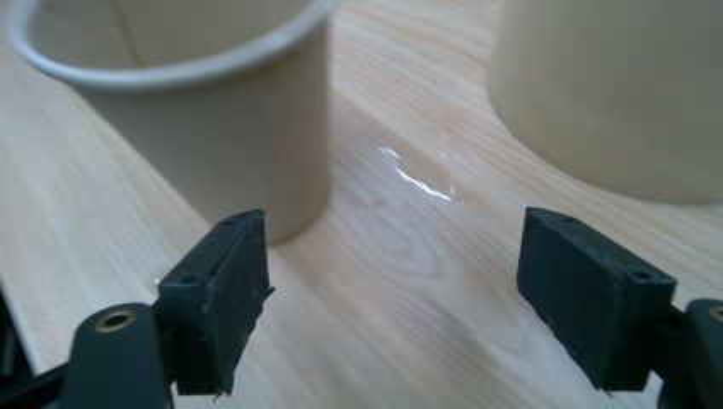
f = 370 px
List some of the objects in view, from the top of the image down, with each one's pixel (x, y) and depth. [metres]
- beige paper cup: [619, 96], 0.119 m
- beige paper cup: [227, 99], 0.078 m

